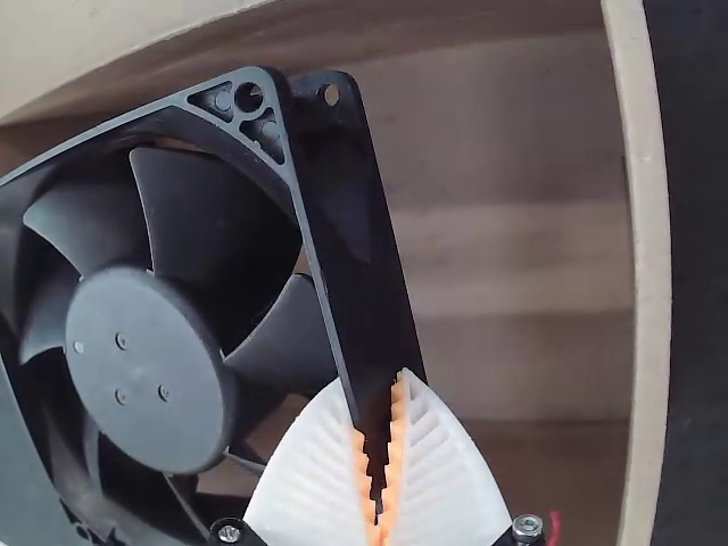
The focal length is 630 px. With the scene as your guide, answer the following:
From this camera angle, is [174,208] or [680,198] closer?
[174,208]

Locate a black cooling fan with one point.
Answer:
(192, 319)

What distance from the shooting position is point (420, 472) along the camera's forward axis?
0.114m

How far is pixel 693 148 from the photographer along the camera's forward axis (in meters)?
0.156

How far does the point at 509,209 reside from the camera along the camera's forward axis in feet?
0.603

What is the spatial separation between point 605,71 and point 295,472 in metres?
0.136

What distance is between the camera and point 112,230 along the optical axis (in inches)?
5.31

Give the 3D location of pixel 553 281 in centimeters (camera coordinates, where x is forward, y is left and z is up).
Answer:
(18.4, -5.5, 0.2)

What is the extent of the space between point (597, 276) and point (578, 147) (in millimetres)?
39

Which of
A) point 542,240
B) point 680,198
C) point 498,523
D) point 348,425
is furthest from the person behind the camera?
point 542,240

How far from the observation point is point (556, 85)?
168 millimetres

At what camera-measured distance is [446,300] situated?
0.200 m

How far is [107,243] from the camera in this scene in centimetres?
13.5

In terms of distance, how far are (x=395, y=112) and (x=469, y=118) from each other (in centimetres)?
2.4

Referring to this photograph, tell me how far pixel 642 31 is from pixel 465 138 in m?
0.105

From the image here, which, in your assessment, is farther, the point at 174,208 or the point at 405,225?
the point at 405,225

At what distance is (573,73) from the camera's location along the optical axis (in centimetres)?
16.4

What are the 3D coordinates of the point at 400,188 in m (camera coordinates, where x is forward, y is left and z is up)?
(0.196, -0.009, 0.031)
